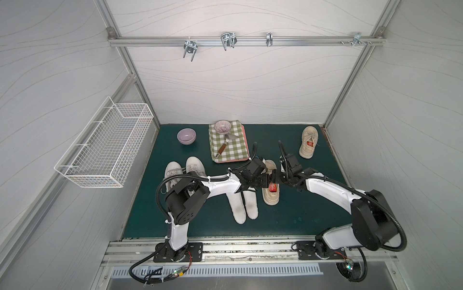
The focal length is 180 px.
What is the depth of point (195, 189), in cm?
53.7
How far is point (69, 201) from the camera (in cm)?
60.2
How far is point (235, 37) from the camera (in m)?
0.773
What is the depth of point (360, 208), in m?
0.442
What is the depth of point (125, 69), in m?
0.900
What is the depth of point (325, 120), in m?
1.237
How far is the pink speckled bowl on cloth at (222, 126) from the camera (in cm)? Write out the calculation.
Physical span: about 11.9 cm
Edges: (213, 126), (231, 126)
Apparent span = 231 - 213 = 18 px
Distance = focal length * physical span / apparent span = 180 * 11.9 / 18 = 119.0 cm
